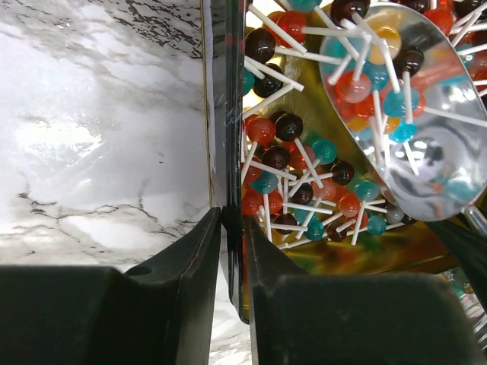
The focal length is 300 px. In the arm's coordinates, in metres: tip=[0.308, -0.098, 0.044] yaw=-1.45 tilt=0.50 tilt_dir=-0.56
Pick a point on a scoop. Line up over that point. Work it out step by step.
Scoop: pixel (449, 147)
Spot straight below the gripper: (232, 223)
Offset right in the image ≈ 0.108 m
Offset up in the image ≈ 0.034 m
Image right, in the arm's axes = (cos(yaw), sin(yaw)) = (cos(-1.45), sin(-1.45)) = (0.121, -0.993)
Image up, in the arm's axes = (-sin(yaw), cos(yaw)) = (0.993, 0.121)
Move = offset right * image right + offset up * image up = 0.108 * (0.121, -0.993) + 0.034 * (0.993, 0.121) = (0.047, -0.103) m
Target = tip + move = (0.308, -0.098) + (0.047, -0.103) = (0.355, -0.201) m
Distance to move = sqrt(0.047^2 + (-0.103)^2) = 0.113 m
Lined up to begin with (within 0.02 m)? 0.113 >= 0.02, so no
